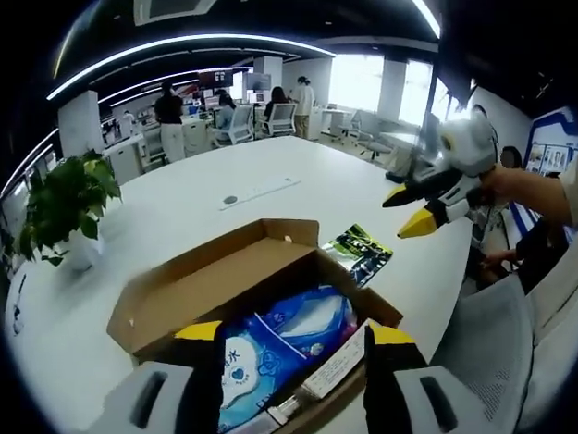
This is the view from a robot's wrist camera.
What margin of depth does the brown cardboard shoe box at pixel 222,272 have over the soft blue-and-white pack at pixel 287,332? (Unit: centimeters) 7.5 cm.
which is nearer, the packet at pixel 361,252 or the point at 300,125 The packet at pixel 361,252.
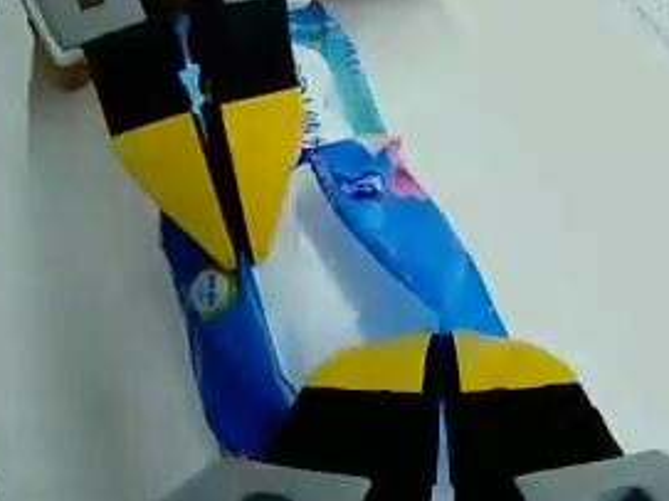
What margin of depth does the point at 665,144 have over the point at 144,475? (Unit: centimeters) 5.2 cm.
which is nearer, the point at 369,176 or the point at 420,173 The point at 369,176.
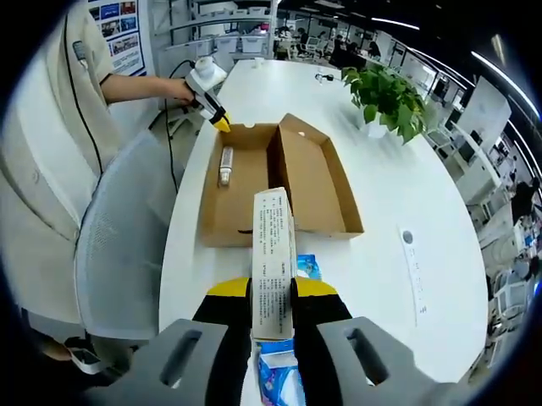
What margin of depth does the box at pixel 232,199 have over the long white printed pack at pixel 273,254? (Unit: centimeters) 28.1 cm.
which is nearer, the point at 371,206 or the point at 307,73 The point at 371,206.
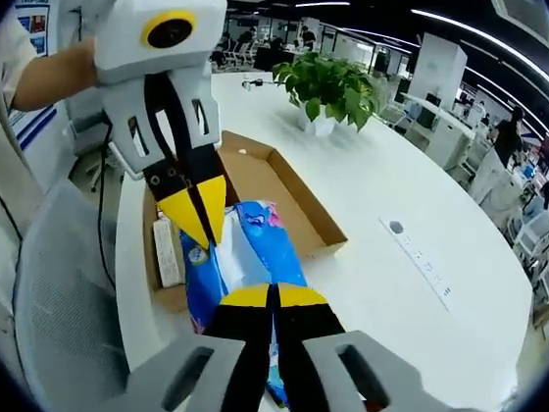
What margin of depth does the point at 270,19 have over the point at 177,174? (Unit: centimeters) 419.3 cm.
which is nearer, the open shoe box at pixel 297,206 or the point at 333,143 The open shoe box at pixel 297,206.
